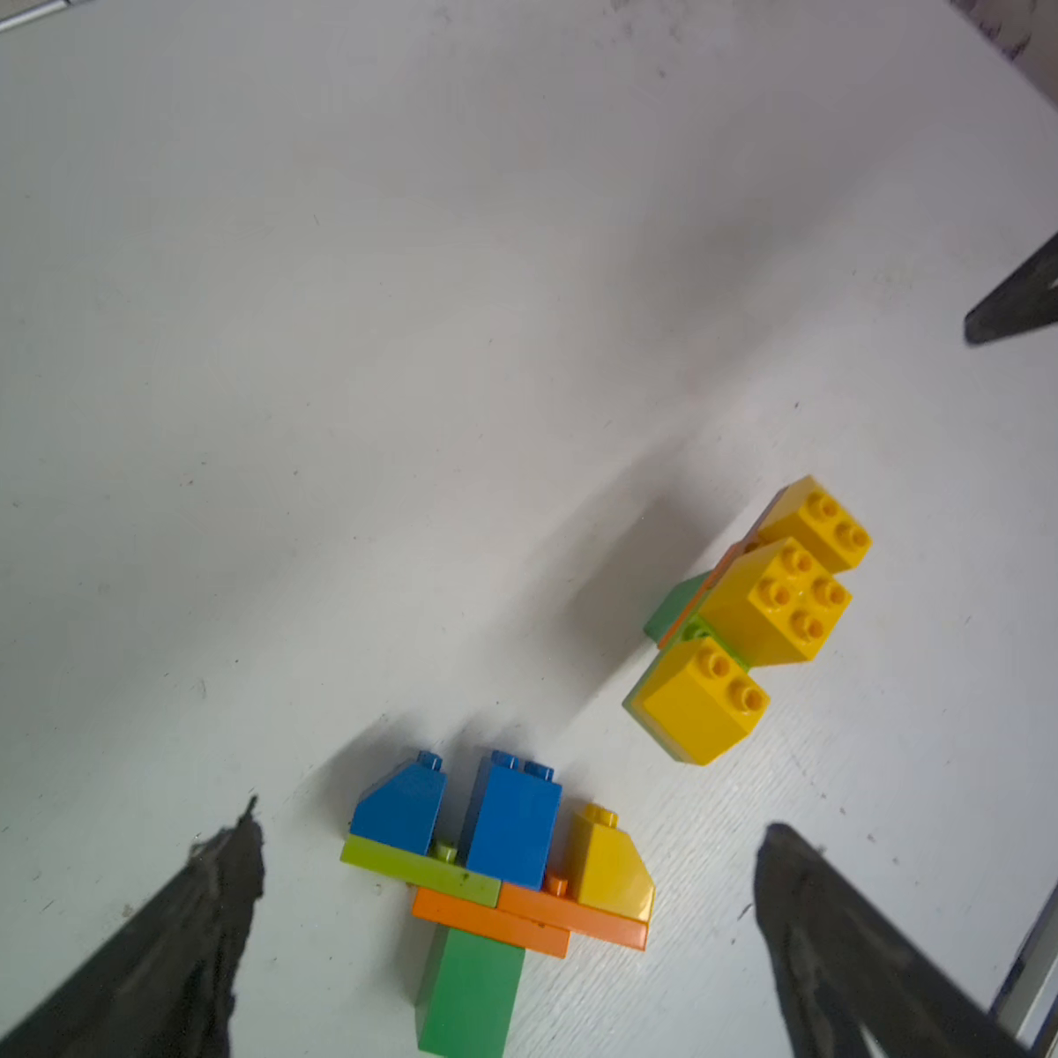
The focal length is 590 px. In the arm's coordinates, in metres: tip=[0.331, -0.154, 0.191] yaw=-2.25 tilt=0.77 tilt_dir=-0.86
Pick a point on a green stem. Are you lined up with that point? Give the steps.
Green stem: pixel (470, 1006)
Spot straight below the gripper: (443, 770)
Offset right in the picture ≈ 0.012 m
Offset up in the picture ≈ -0.077 m
Picture right, in the arm's axes = (cos(yaw), sin(yaw)) = (cos(-2.25), sin(-2.25)) = (-0.628, -0.778)
Picture up, in the arm's axes = (-sin(yaw), cos(yaw)) = (0.778, -0.628)
Move = offset right × picture right + offset up × picture up = 0.012 × (-0.628, -0.778) + (-0.077) × (0.778, -0.628) = (-0.067, 0.039) m
Goal = tip + move = (0.331, -0.154) + (-0.067, 0.039) = (0.264, -0.115) m
Distance to move = √((-0.067)² + 0.039²) = 0.078 m
Lined up (within 0.02 m)? 0.078 ≥ 0.02, so no
